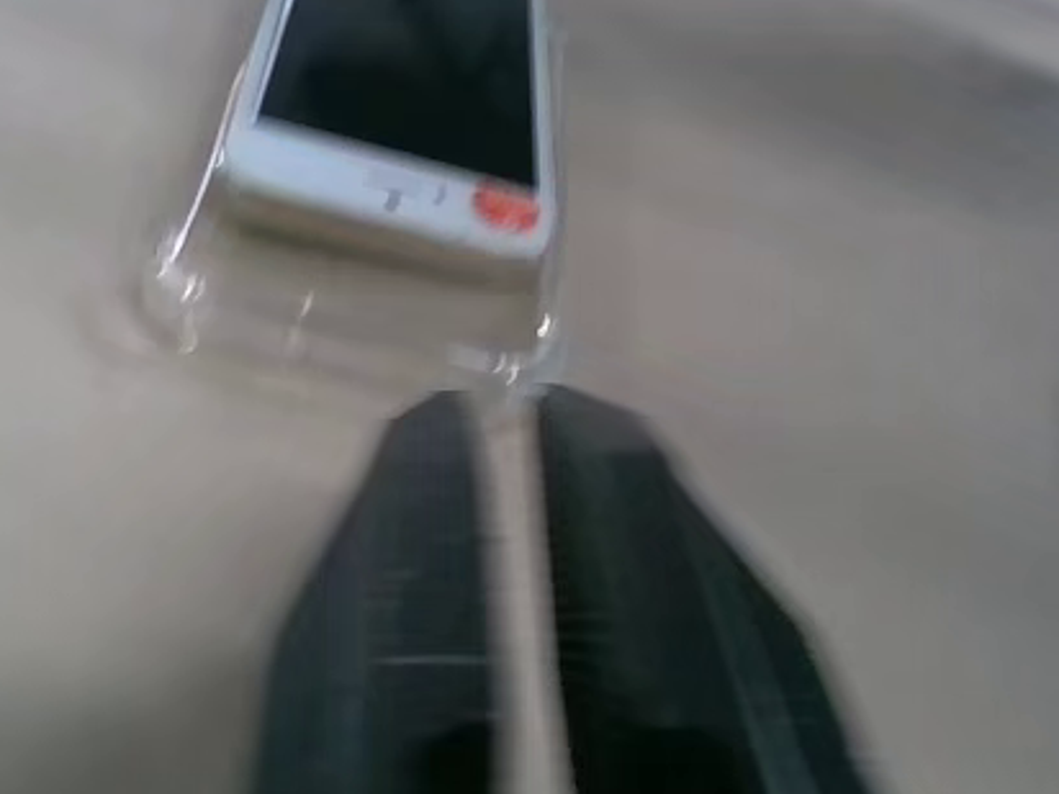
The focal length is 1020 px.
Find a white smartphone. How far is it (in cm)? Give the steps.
Pixel: (384, 3)
Edges: (259, 31), (551, 112)
Size in the image = √((551 − 259)² + (112 − 31)²) = 303 px
Actual size ≈ 5.8 cm
Distance from the camera = focal length × actual size / size in the image = 1020 × 5.8 / 303 = 19.5 cm
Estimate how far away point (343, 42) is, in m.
0.195
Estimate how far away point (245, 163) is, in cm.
16.3
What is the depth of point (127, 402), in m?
0.140
